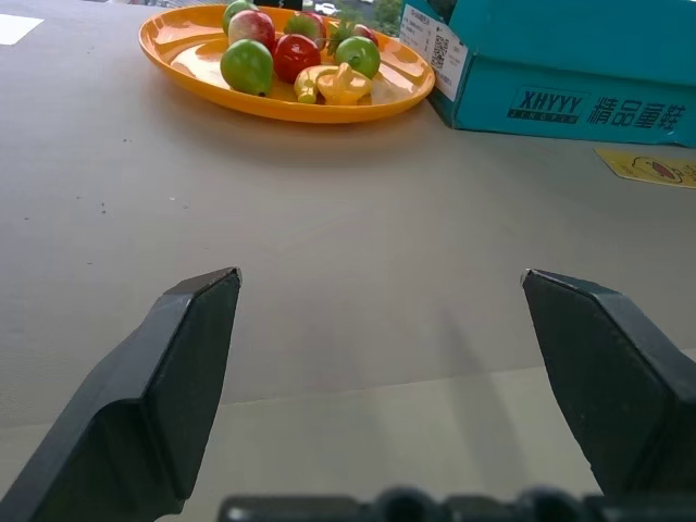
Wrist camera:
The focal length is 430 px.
Prompt: the depth at the spot at [352, 472] (m)? A rough figure will do. Number only.
Response: 0.12

Prompt: is the spot at [82, 90] closer than 0.1 meters to the camera
Reply YES or NO.
Response: NO.

Prompt: camera to the spot at [306, 29] distance pls
Measure in m. A rough figure will do. Number only.
Response: 0.35

